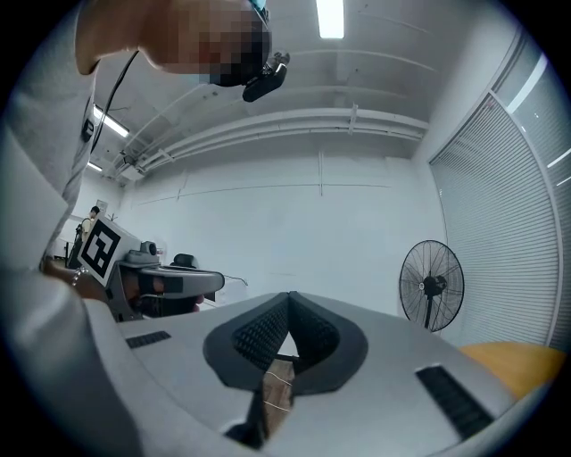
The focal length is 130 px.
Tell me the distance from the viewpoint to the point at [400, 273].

Roughly 124.1 cm from the viewpoint.

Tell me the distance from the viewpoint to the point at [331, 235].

Roughly 152.5 cm from the viewpoint.

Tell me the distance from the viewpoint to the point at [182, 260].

Roughly 178.0 cm from the viewpoint.

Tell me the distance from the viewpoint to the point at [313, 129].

Roughly 147.3 cm from the viewpoint.

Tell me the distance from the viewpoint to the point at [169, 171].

Roughly 261.1 cm from the viewpoint.

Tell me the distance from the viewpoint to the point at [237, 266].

Roughly 167.1 cm from the viewpoint.

